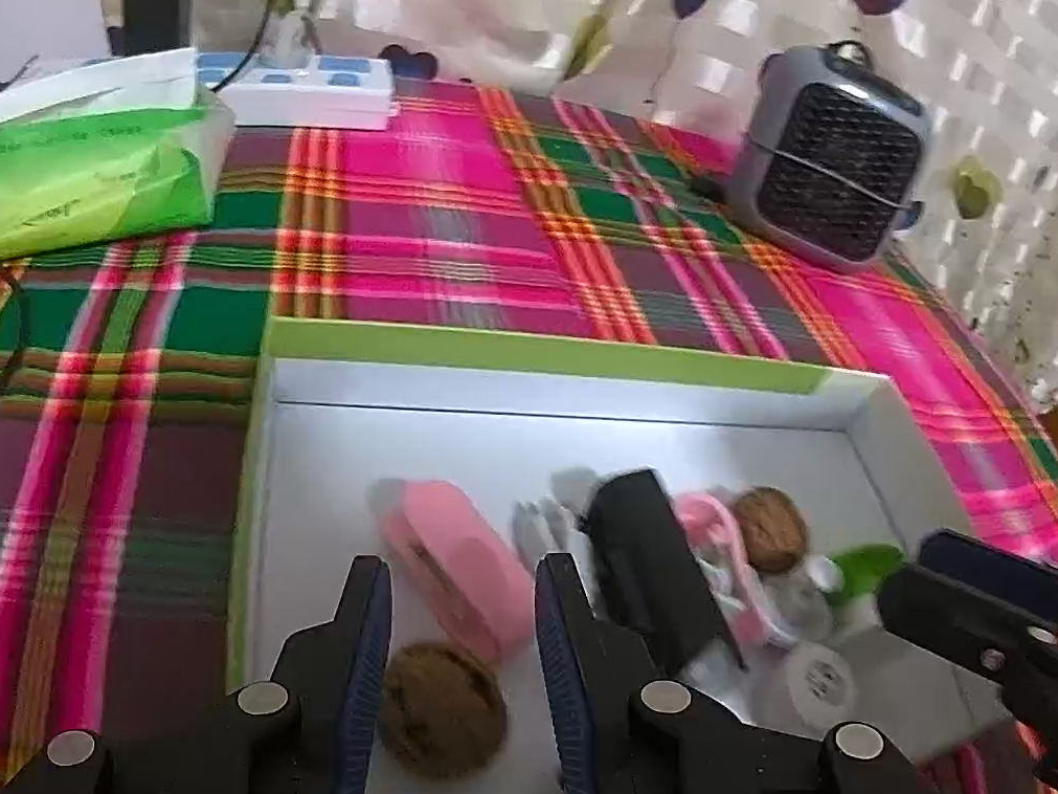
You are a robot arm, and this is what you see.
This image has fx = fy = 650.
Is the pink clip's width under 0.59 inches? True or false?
false
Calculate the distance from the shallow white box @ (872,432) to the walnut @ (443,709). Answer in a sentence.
The distance from the shallow white box to the walnut is 8.5 inches.
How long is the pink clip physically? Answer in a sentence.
The longest visible dimension of the pink clip is 2.0 inches.
